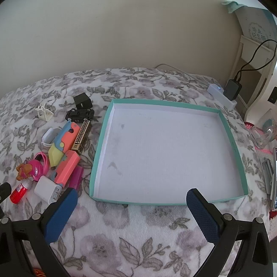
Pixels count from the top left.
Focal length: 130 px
Q1. Determine whether the black adapter at (x=83, y=101) is located at a distance greater than 140 mm from the camera. (yes/no)
A1. Yes

Q2. Ranking the gold patterned bar at (x=83, y=136) and point (x=167, y=257) by distance from the camera, which comes out farther?
A2. gold patterned bar at (x=83, y=136)

Q3. Quick one: the white power strip at (x=220, y=95) nearer the lens than the teal box tray at (x=167, y=153)? (yes/no)
A3. No

Q4. What is the distance between the gold patterned bar at (x=83, y=136) and the black adapter at (x=83, y=101), measured point to point in mm?
A4. 115

Q5. If you stretched a string from the white power strip at (x=220, y=95) straight to point (x=136, y=189), how long would it be in mm?
A5. 413

Q6. Find the real distance, not the image one, between point (x=210, y=115) and the teal box tray at (x=167, y=153). Report lengths in mm.
A6. 188

